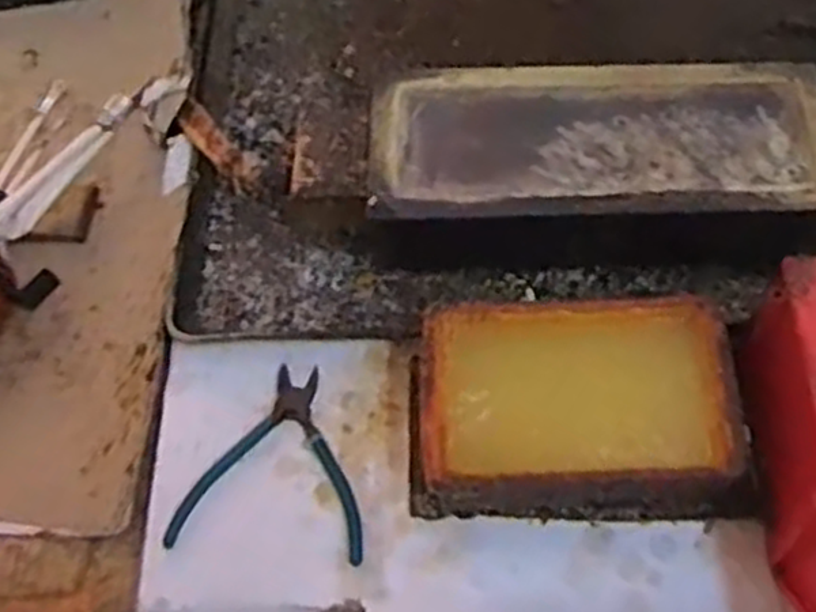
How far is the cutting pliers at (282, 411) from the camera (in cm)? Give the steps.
Edges: (316, 367), (165, 548)
Physical size across the view: about 16.0 cm
Size in the image = sqrt((316 - 165)^2 + (548 - 367)^2) = 236 px
Focal length: about 960 px
Depth = focal length * physical size / size in the image = 960 * 16.0 / 236 = 65.1 cm
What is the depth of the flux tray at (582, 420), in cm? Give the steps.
Edges: (410, 416), (740, 405)
Physical size across the view: about 22.1 cm
Size in the image = sqrt((740 - 410)^2 + (416 - 405)^2) = 330 px
Depth = focal length * physical size / size in the image = 960 * 22.1 / 330 = 64.3 cm
